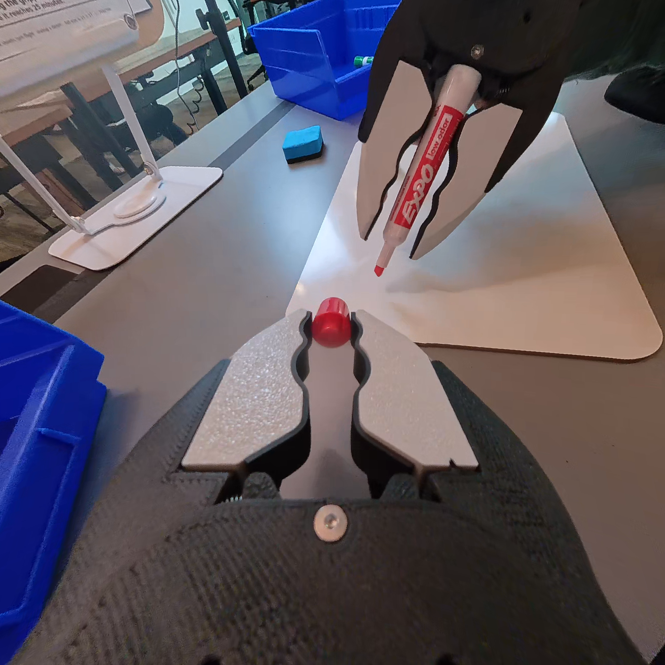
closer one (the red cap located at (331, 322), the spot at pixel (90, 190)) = red cap located at (331, 322)
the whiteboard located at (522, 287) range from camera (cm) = 19.1
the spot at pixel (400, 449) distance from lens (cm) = 6.7
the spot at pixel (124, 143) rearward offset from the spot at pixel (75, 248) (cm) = 137.3
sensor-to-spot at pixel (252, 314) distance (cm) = 23.4
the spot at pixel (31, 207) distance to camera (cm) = 223.7
